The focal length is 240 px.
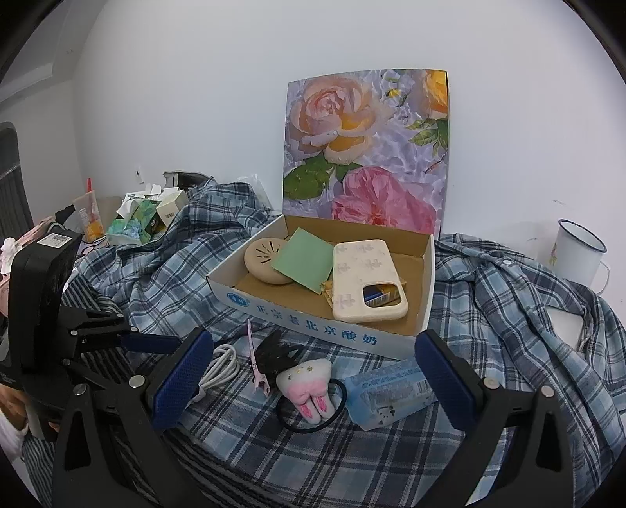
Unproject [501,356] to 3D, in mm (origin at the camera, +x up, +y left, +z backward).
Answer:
(-93, -185, -167)

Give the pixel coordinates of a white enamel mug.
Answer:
(579, 254)

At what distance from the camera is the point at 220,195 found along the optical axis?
46.2 cm

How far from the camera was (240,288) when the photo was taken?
0.299 metres

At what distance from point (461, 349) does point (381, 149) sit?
0.988 feet

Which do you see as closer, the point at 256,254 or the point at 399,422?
the point at 399,422

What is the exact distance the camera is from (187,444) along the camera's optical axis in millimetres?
125

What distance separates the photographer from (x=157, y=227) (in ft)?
1.504

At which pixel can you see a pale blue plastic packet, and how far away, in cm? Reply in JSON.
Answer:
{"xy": [391, 391], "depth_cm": 14.4}

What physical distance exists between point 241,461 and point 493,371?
8.82 inches

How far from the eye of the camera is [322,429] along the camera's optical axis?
0.148 meters

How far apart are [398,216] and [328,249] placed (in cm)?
12.5

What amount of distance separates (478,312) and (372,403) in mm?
168

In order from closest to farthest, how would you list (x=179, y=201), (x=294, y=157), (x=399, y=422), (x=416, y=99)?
(x=399, y=422) → (x=416, y=99) → (x=294, y=157) → (x=179, y=201)

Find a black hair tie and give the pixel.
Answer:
(309, 391)

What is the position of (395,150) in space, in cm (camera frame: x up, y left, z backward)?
(16.9, -12.6, -32.4)

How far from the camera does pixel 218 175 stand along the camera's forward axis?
0.594 m

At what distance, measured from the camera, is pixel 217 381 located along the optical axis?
18.6 centimetres

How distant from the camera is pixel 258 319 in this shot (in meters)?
0.256

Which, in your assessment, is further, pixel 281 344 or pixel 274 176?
pixel 274 176
